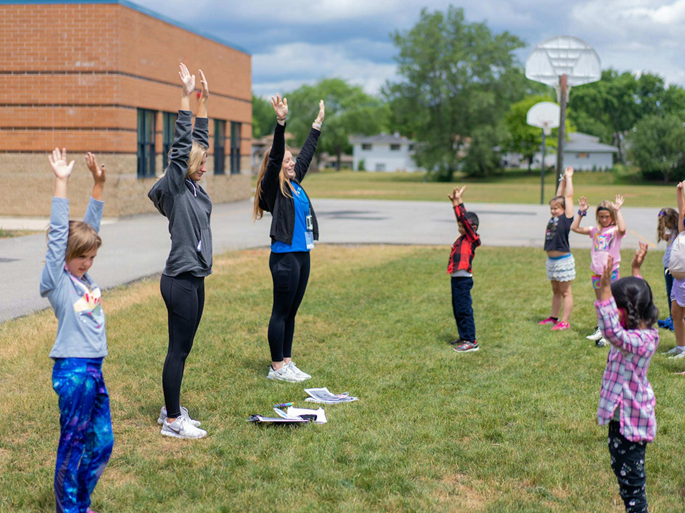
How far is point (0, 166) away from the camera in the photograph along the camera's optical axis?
21.7m

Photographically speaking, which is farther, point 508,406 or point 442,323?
point 442,323

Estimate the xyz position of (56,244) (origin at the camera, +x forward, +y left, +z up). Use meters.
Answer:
(3.44, 1.41, 0.06)

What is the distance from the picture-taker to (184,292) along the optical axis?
15.8ft

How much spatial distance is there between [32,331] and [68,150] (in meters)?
15.3

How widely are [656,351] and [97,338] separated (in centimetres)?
643

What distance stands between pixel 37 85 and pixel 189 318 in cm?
1924

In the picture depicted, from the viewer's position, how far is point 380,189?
159ft

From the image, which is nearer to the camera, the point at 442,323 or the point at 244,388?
the point at 244,388

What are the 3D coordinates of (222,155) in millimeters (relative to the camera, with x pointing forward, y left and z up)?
(29978, 5219, 4390)

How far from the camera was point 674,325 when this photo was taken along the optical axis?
7.39 meters

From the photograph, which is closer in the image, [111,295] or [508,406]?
[508,406]

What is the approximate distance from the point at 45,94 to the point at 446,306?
16.7 meters

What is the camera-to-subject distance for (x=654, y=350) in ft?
11.3

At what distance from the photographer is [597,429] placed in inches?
202

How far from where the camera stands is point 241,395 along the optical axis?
5831 mm

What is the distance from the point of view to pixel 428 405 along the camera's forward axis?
5653 millimetres

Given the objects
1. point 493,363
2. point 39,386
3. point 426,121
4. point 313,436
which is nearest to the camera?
point 313,436

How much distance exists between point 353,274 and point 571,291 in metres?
3.76

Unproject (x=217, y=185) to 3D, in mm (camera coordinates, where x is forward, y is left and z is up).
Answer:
(29229, 5289, 3017)

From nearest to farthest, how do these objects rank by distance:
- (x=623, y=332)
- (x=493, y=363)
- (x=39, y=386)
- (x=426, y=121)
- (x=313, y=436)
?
(x=623, y=332) < (x=313, y=436) < (x=39, y=386) < (x=493, y=363) < (x=426, y=121)

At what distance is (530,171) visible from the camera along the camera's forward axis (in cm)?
7863

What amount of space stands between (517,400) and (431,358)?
1478mm
